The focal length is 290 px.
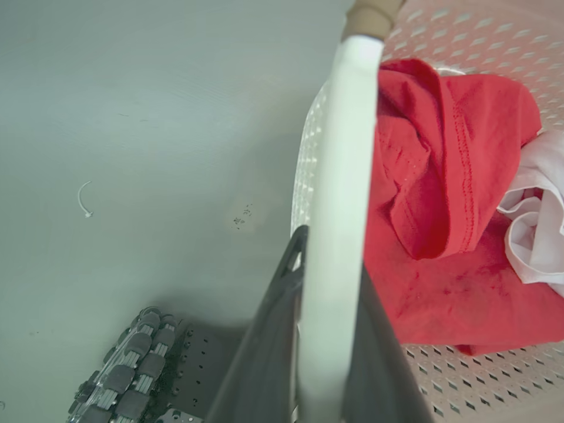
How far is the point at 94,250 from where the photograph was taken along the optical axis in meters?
0.405

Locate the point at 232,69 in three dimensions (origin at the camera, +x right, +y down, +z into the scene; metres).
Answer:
(-0.056, -0.168, 0.352)

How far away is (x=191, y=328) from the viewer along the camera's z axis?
454 millimetres

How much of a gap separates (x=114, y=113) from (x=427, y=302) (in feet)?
1.223

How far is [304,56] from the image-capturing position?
0.362 meters

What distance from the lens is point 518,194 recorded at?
16.6 centimetres

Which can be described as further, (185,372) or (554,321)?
(185,372)

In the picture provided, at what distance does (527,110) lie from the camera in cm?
16.0

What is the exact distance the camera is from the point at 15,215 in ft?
1.236

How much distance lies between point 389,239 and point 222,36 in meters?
0.314

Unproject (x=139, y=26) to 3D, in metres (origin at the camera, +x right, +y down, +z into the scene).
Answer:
(-0.150, -0.196, 0.324)

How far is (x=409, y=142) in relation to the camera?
0.456 ft

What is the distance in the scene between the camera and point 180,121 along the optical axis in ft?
1.183

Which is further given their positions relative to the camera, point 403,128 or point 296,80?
point 296,80

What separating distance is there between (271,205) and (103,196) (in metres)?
0.212

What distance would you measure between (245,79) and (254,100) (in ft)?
0.082

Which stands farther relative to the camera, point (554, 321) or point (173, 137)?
point (173, 137)

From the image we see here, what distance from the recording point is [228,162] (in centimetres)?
38.8

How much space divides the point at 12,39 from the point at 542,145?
1.553ft

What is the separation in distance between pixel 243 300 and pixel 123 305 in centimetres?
17.2

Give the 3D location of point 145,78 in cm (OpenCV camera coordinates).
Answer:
(-14.9, -14.7, 33.8)
